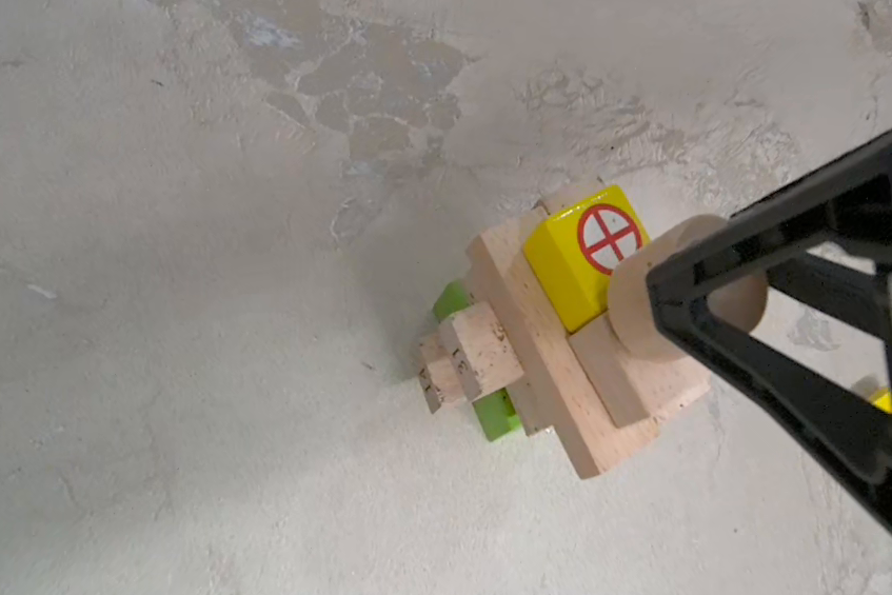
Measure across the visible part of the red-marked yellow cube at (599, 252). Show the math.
Physical size ≈ 3.4 cm
Edges: (541, 284), (644, 229)
Apparent size = √((644 − 541)² + (284 − 229)²) = 117 px
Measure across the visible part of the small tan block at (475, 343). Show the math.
Physical size ≈ 2.5 cm
Edges: (461, 310), (497, 390)
Apparent size = √((497 − 461)² + (390 − 310)²) = 88 px
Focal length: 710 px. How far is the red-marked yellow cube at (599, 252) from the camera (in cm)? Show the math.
Distance = focal length × physical size ÷ apparent size = 710 × 3.4 ÷ 117 = 20.6 cm
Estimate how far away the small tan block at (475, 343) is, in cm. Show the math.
Distance = focal length × physical size ÷ apparent size = 710 × 2.5 ÷ 88 = 20.2 cm
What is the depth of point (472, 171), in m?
0.336
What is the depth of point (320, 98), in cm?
31.8
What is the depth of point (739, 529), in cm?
33.3
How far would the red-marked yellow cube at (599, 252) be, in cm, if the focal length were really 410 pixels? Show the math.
Distance = focal length × physical size ÷ apparent size = 410 × 3.4 ÷ 117 = 11.9 cm
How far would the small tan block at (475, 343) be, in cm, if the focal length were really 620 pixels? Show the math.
Distance = focal length × physical size ÷ apparent size = 620 × 2.5 ÷ 88 = 17.6 cm
